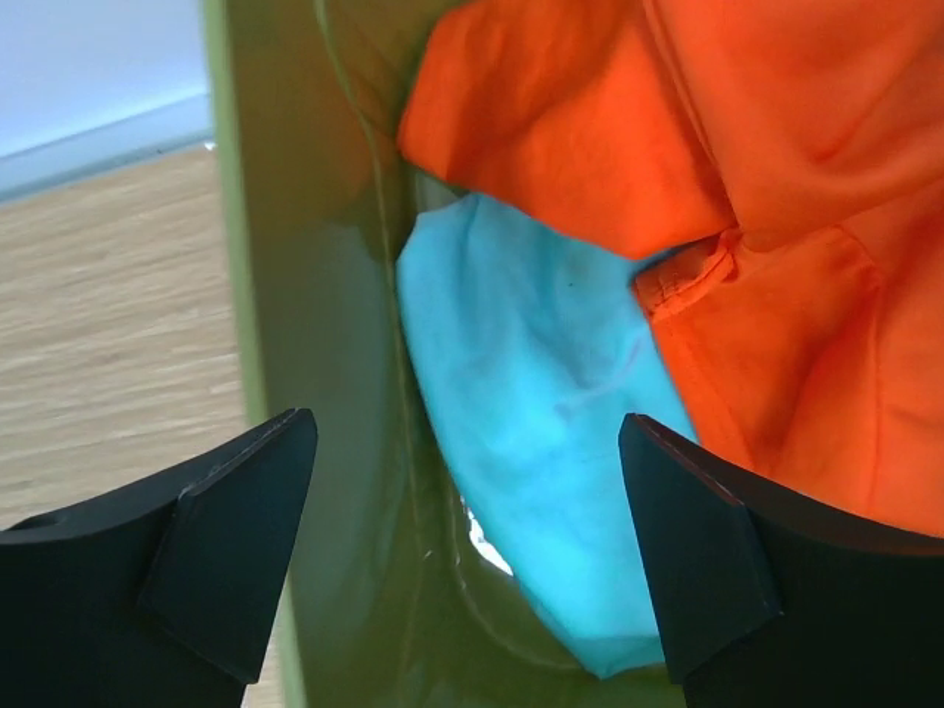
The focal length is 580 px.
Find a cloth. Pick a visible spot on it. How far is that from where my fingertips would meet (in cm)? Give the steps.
Where the fingertips would meet: pixel (463, 423), depth ≈ 14.9 cm
Cloth: pixel (528, 339), depth ≈ 26.5 cm
Forward = object depth - fingertip depth = 26.5 - 14.9 = 11.6 cm
Right of the fingertips ≈ 2.8 cm
Down from the fingertips ≈ -2.4 cm
Distance = sqrt(forward^2 + right^2 + down^2) = sqrt(11.6^2 + 2.8^2 + (-2.4)^2) = 12.2 cm
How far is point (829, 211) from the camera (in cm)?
18.1
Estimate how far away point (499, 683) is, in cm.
28.2
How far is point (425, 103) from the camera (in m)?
0.279
